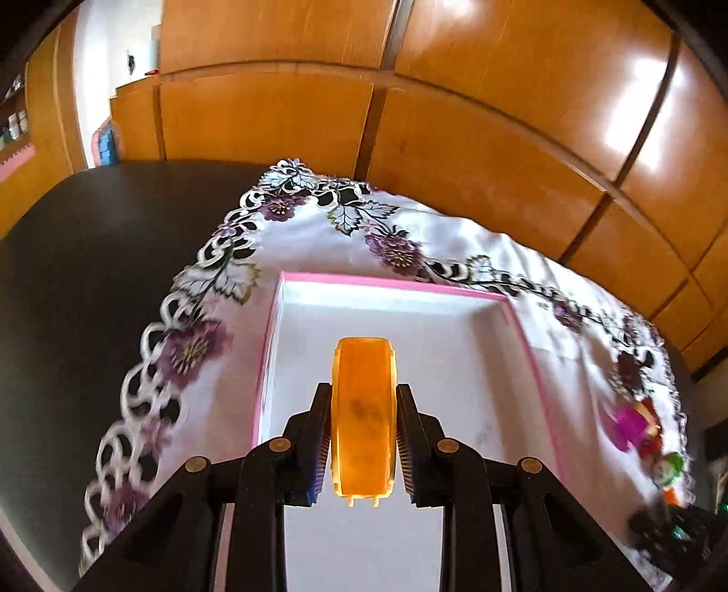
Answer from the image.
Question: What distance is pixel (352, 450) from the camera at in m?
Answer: Around 0.090 m.

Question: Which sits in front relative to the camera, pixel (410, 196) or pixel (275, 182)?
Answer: Pixel (275, 182).

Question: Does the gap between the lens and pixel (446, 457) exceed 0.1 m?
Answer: Nope.

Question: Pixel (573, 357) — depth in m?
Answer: Around 0.243 m.

